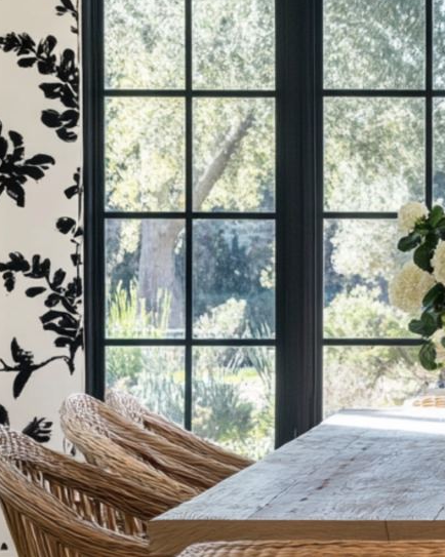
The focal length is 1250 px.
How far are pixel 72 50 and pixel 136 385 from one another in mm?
1321

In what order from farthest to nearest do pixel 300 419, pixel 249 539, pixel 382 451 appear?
pixel 300 419 > pixel 382 451 > pixel 249 539

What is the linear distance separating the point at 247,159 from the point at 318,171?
0.93 feet

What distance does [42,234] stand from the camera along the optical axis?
4.80m

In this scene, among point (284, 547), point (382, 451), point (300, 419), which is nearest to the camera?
point (284, 547)

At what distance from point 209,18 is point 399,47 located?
0.75 meters

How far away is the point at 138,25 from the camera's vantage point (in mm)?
4900

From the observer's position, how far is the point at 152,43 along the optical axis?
4.90 metres

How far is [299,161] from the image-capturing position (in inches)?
192

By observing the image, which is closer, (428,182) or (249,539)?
(249,539)

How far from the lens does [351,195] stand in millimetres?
4900

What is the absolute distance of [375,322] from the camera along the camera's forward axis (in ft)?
16.0

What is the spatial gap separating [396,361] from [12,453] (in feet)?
7.92

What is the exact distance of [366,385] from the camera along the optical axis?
488cm

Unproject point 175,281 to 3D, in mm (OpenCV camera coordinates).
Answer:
(-183, 12, 4899)

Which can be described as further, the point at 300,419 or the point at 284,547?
the point at 300,419

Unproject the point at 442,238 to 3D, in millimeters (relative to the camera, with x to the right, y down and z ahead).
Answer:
(479, -87, 2718)

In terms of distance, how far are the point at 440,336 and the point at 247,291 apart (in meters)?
2.11

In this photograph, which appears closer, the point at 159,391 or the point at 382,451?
the point at 382,451

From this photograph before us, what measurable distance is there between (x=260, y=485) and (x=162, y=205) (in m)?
2.68

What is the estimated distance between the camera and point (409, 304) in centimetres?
277

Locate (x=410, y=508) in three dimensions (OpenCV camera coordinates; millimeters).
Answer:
(305, 373, 2031)

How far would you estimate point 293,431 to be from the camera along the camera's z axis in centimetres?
485
